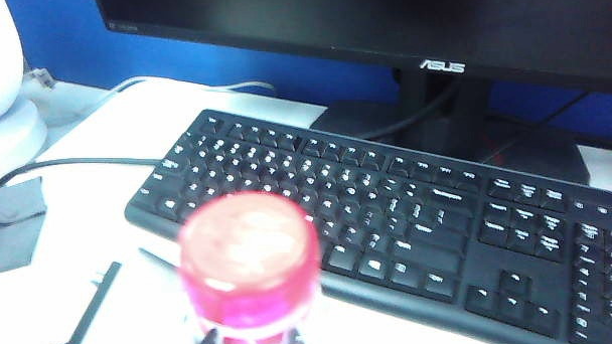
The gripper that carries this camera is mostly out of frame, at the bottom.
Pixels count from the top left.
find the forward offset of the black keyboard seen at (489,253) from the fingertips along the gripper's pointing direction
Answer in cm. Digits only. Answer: 19.1
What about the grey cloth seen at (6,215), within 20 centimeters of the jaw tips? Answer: no
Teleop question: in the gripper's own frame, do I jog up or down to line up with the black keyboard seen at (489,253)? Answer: down
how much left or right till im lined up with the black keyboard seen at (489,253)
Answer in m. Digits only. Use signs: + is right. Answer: 0.148
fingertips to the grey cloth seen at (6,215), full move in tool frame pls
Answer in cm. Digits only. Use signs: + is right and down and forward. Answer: (-26.1, 18.6, 26.2)
